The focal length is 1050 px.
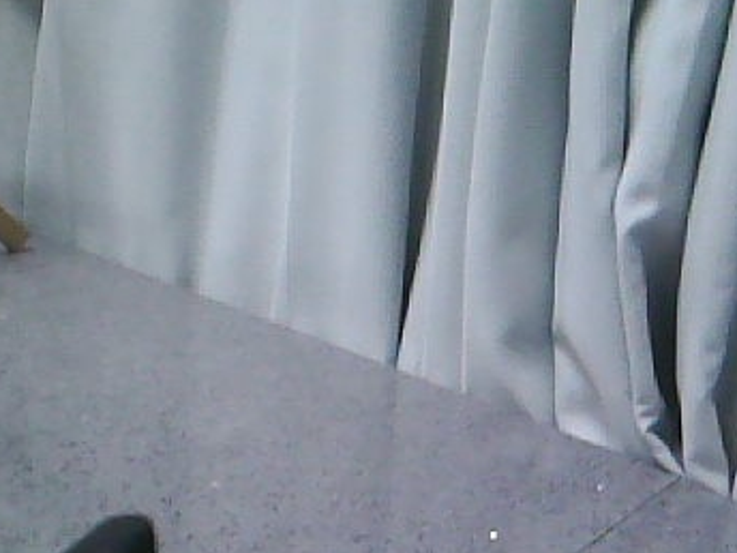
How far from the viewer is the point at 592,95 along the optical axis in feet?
1.768

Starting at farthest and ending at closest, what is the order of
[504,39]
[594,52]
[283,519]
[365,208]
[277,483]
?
[365,208], [504,39], [594,52], [277,483], [283,519]

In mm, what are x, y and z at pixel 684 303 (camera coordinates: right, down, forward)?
(164, 14, 532)

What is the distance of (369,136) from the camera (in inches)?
25.96

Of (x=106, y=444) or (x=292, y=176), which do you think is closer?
(x=106, y=444)

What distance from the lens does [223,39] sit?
76.4 centimetres

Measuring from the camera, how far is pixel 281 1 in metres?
0.714

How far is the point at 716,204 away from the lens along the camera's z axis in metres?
0.508

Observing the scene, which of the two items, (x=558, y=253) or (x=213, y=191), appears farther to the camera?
(x=213, y=191)

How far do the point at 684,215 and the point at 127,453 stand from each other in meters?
0.300

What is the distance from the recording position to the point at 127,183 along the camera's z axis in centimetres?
81.1

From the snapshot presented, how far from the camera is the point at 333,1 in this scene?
658mm

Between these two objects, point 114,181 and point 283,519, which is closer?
point 283,519

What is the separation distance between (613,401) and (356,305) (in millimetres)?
191

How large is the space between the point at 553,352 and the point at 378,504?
172mm

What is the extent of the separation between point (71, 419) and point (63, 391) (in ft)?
0.122

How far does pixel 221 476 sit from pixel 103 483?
52 mm

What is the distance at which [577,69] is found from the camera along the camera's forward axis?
1.792 feet

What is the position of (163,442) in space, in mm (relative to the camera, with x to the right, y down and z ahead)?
(-100, 82, 533)

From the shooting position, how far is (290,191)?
0.709 metres

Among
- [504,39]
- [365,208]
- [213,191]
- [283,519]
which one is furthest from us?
[213,191]

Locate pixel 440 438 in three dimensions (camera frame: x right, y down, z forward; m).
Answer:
(0.039, 0.089, 0.574)

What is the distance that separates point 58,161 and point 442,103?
0.362 metres
